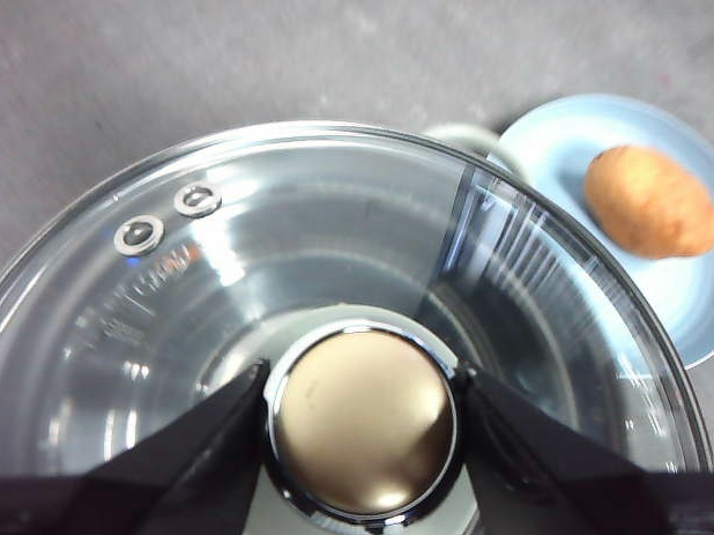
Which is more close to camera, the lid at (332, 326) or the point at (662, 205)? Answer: lid at (332, 326)
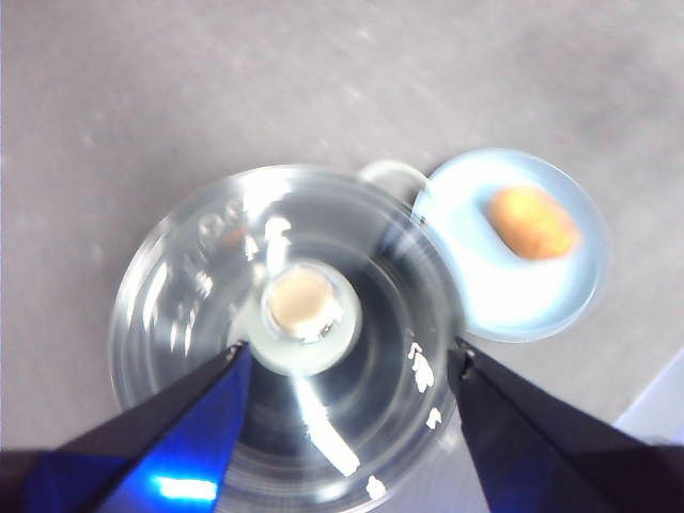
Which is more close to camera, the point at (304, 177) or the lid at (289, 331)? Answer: lid at (289, 331)
